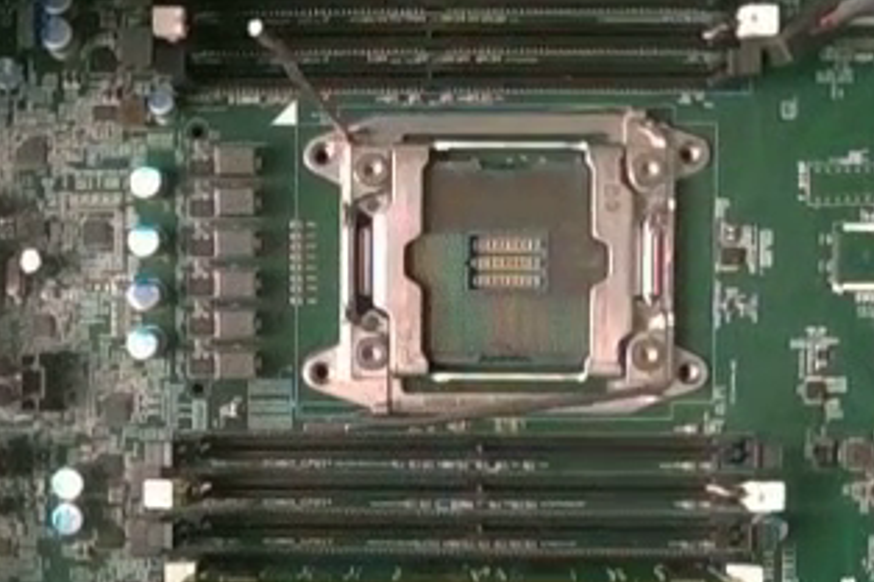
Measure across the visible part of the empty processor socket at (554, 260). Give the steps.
Actual size ≈ 8.4 cm
Opposite edges: (345, 264), (673, 259)
Apparent size = √((673 − 345)² + (264 − 259)²) = 328 px
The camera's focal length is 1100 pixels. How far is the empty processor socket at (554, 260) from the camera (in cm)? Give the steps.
Distance from the camera = focal length × actual size ÷ apparent size = 1100 × 8.4 ÷ 328 = 28.2 cm
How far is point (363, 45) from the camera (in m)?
0.283
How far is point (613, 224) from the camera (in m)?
0.279
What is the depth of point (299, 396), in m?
0.288
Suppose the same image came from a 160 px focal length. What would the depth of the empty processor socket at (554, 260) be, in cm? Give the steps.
Distance from the camera = focal length × actual size ÷ apparent size = 160 × 8.4 ÷ 328 = 4.1 cm
